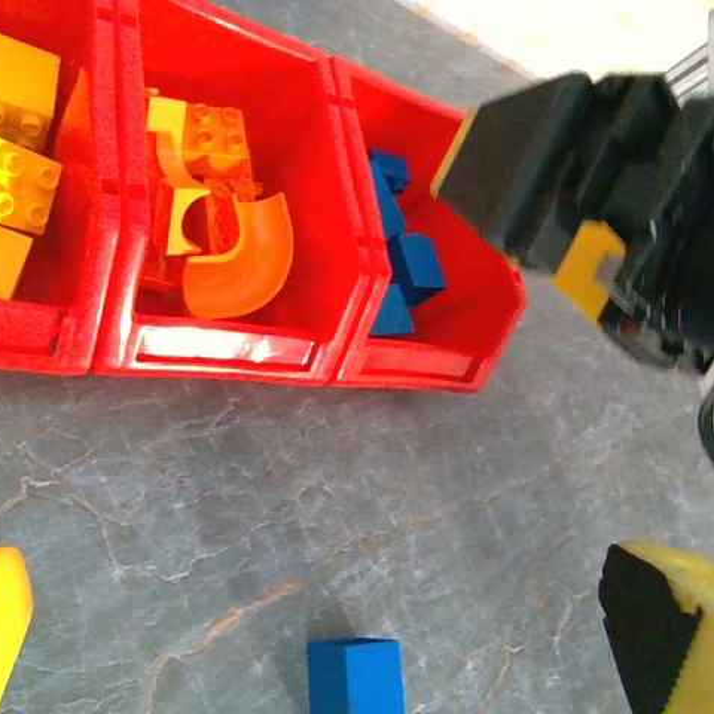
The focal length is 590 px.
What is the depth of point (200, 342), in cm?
25.9
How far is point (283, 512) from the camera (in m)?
0.30
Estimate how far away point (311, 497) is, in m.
0.31
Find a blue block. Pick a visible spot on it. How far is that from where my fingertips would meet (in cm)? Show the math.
Where the fingertips would meet: pixel (310, 575), depth ≈ 9.4 cm
Blue block: pixel (356, 676), depth ≈ 25.6 cm
Ahead = object depth - fingertip depth = 25.6 - 9.4 = 16.2 cm
Right of the fingertips ≈ 2.2 cm
Down from the fingertips ≈ 10.5 cm
Distance = √(ahead² + right² + down²) = √(16.2² + 2.2² + 10.5²) = 19.4 cm
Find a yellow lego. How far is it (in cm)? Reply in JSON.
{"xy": [18, 81], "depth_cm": 26.4}
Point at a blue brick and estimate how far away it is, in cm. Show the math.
Location: (391, 164)
Edge pixels: (382, 151), (405, 186)
Size in the image = √((405 - 382)² + (186 - 151)²) = 42 px
Physical size ≈ 2.8 cm
Distance from the camera = focal length × physical size / size in the image = 590 × 2.8 / 42 = 39.3 cm
